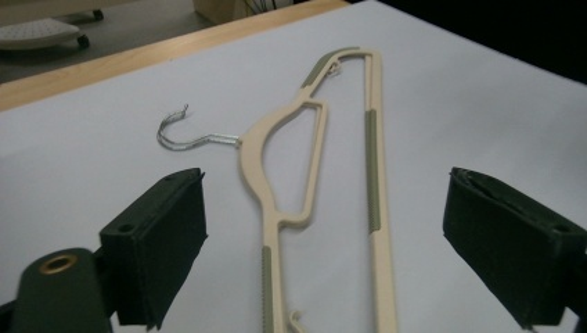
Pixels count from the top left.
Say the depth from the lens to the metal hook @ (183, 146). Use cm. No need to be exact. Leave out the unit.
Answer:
28
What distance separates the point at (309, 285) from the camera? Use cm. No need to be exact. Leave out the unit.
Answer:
20
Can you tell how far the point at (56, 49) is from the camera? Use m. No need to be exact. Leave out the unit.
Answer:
1.53
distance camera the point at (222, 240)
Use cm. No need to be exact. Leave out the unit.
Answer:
21
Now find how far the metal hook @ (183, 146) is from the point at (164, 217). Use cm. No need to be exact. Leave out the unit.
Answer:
22
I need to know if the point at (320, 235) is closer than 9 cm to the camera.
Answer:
No.
